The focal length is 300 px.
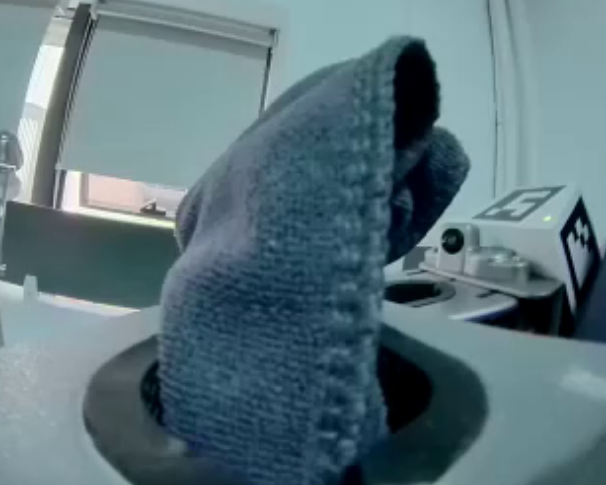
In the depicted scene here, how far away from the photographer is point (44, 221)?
639mm

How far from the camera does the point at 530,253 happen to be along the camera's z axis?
0.148 meters

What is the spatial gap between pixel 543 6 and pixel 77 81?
2236mm

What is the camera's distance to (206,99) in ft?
3.099

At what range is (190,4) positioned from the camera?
78.2 centimetres

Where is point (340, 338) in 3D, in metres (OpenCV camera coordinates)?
(0.009, 0.023, 0.073)

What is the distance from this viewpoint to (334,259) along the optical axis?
0.068 m

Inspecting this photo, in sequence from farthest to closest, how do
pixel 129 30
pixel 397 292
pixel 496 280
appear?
pixel 129 30
pixel 397 292
pixel 496 280

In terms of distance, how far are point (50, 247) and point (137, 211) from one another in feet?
1.981

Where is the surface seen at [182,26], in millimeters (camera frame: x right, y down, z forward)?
(-445, -757, 829)

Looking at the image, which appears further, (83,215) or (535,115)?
(535,115)

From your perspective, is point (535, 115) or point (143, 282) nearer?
point (143, 282)

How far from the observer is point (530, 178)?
47.42 inches

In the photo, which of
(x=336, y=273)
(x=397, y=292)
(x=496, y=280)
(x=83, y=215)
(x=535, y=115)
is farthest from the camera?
(x=535, y=115)

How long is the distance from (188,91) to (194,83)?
37 mm

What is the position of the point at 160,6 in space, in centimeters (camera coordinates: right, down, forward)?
(-52.7, -82.2, 77.6)

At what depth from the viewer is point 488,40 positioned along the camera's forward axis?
3.745 ft

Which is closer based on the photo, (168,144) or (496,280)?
(496,280)

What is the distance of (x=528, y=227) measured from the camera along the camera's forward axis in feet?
0.481

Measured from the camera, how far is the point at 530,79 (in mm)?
1131

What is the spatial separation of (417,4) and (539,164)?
0.965 m

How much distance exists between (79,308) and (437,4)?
1764 millimetres

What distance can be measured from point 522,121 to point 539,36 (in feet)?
1.670
